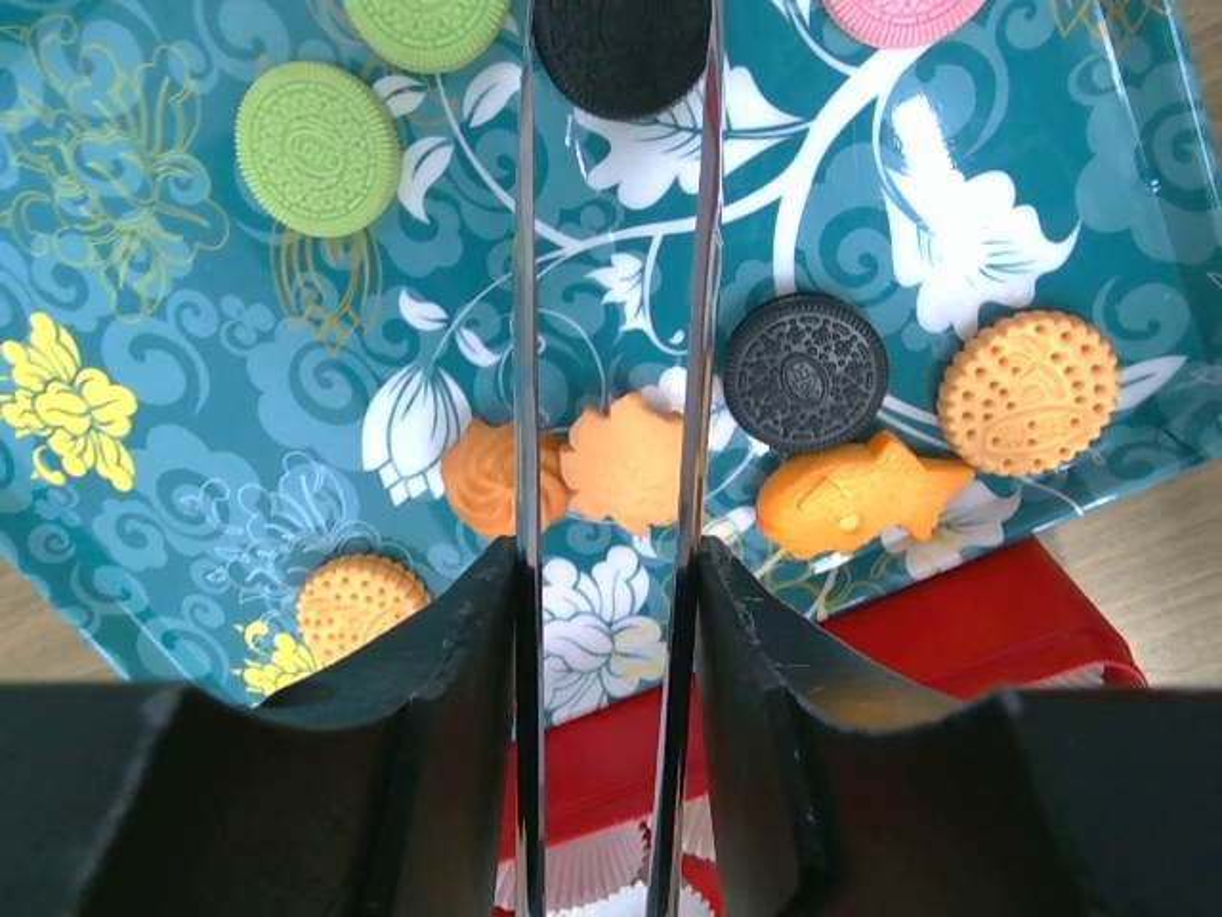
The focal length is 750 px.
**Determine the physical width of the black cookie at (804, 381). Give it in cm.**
4.5 cm.

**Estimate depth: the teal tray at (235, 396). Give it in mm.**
237 mm.

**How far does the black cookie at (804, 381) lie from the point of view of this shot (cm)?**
20.6 cm.

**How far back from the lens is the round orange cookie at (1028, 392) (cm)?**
20.5 cm.

